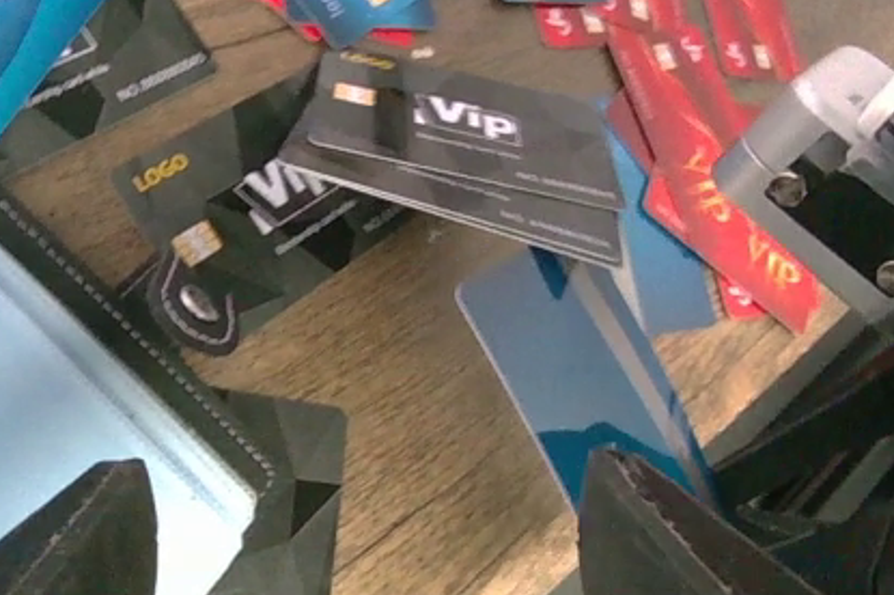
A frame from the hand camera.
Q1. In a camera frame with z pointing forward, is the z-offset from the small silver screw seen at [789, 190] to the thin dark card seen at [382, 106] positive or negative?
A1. Positive.

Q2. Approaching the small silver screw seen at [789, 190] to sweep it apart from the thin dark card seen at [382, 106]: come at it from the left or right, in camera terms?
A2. Left.

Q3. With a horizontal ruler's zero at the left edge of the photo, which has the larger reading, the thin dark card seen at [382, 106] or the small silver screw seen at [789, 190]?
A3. The small silver screw.

